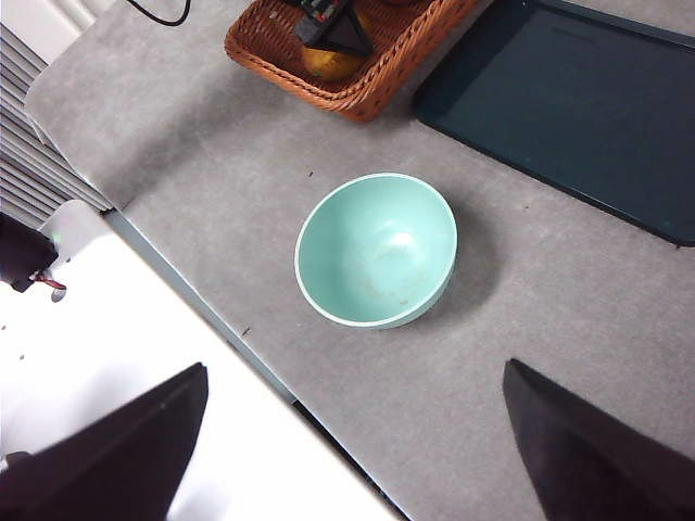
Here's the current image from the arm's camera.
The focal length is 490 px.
> For this image, determine the depth of the dark tray at column 576, row 103.
399mm
> What's the depth to the spot at column 269, row 161?
485mm
> Give the depth of the spot at column 99, row 157 relative to the camera.
569mm
> how much farther is the spot at column 87, row 155 compared to the spot at column 460, row 49
118mm
> How far off is the spot at column 8, row 398 from whoever took this picture?
462mm
> Work out whether the spot at column 169, row 359 or the spot at column 596, row 319 is the more distant one.
the spot at column 169, row 359
